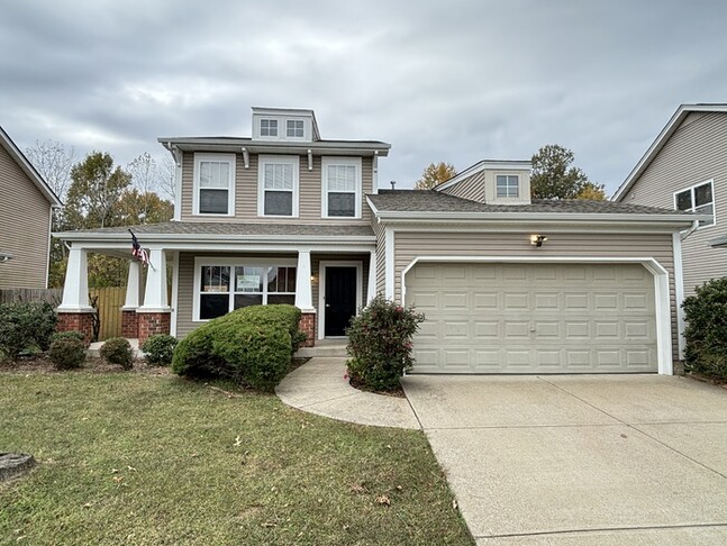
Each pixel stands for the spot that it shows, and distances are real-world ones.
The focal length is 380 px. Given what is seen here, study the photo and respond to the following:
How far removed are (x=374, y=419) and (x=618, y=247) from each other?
5.84m

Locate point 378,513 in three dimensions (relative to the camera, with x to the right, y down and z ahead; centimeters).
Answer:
(10, 165, 264)

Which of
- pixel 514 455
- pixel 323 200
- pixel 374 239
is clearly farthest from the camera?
pixel 323 200

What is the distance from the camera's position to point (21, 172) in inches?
542

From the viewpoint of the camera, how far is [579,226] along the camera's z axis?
285 inches

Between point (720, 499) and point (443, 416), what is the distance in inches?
100

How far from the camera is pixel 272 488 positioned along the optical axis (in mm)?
2959

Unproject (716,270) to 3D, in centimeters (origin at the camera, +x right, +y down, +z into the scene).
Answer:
(1060, -9, 1153)

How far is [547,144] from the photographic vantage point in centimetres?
2696

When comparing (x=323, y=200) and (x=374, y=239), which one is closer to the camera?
(x=374, y=239)

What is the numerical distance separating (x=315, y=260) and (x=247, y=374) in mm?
5495

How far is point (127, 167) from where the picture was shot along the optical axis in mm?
21369

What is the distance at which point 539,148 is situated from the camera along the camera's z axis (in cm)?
2722

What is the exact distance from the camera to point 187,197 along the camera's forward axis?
10.8 m

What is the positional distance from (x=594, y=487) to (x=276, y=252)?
315 inches

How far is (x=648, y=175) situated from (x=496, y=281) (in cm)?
1146

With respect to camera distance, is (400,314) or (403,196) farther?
(403,196)

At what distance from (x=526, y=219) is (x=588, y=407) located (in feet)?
11.2

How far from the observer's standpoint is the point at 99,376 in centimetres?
662

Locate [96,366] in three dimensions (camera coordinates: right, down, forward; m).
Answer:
(-5.16, 1.81, 7.44)

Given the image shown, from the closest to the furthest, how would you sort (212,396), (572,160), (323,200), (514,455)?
1. (514,455)
2. (212,396)
3. (323,200)
4. (572,160)

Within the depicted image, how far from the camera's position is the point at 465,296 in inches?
284

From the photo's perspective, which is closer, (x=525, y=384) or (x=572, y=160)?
(x=525, y=384)
